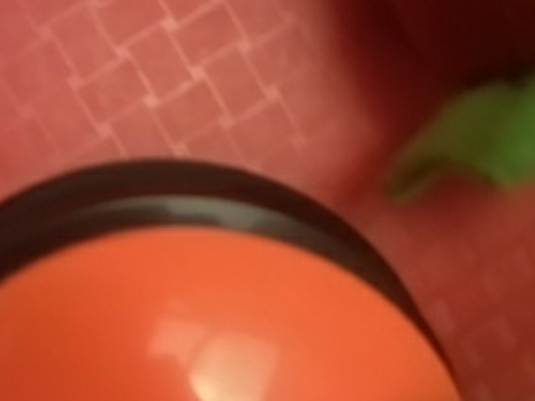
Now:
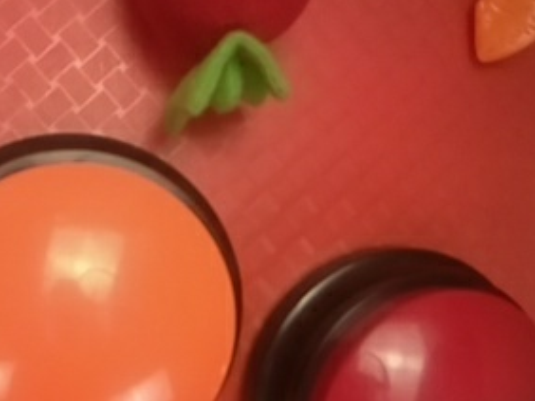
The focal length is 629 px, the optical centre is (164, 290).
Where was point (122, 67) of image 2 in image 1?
[316, 65]
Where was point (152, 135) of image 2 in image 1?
[346, 190]
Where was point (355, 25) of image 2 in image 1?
out of view
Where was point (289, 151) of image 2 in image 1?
out of view
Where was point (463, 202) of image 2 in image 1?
out of view
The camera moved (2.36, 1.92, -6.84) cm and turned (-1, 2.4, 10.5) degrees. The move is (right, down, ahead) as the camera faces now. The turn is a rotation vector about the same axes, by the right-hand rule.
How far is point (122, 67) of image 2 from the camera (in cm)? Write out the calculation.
Same point in image 1: (316, 65)
Lens distortion: small
With the camera's turn undone = (316, 65) rotated by (1, -2.4, -10.5) degrees = (245, 33)
Disparity in x = 245 - 122 = 123 px
Pixels from centre = 245 - 164 = 81 px
Depth = (focal length × move right - pixels from centre × move ahead) / disparity = (629 × 2.36 - 81 × (-6.84)) / 123 = (1484.44 - (-554.04)) / 123 = 2038.48 / 123 = 16.6 cm
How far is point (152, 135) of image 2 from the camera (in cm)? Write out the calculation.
Same point in image 1: (346, 190)
Lens distortion: small
With the camera's turn undone = (346, 190) rotated by (1, -2.4, -10.5) degrees = (296, 151)
Disparity in x = 296 - 152 = 144 px
Pixels from centre = 296 - 164 = 132 px
Depth = (focal length × move right - pixels from centre × move ahead) / disparity = (629 × 2.36 - 132 × (-6.84)) / 144 = (1484.44 - (-902.88)) / 144 = 2387.32 / 144 = 16.6 cm
